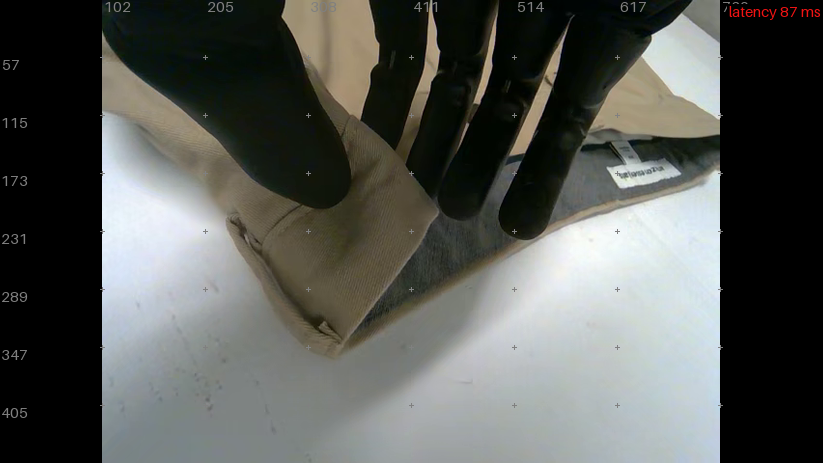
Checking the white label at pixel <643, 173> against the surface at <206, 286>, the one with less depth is the surface at <206, 286>.
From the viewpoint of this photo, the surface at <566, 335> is 163 mm away.
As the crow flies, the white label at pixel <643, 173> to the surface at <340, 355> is 231 mm.
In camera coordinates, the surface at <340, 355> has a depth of 128 mm.
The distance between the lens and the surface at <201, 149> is 136 mm.
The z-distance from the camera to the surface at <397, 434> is 121 mm.
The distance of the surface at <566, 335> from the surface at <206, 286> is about 143 mm.
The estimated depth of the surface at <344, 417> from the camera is 119 mm.
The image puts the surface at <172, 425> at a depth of 105 mm.
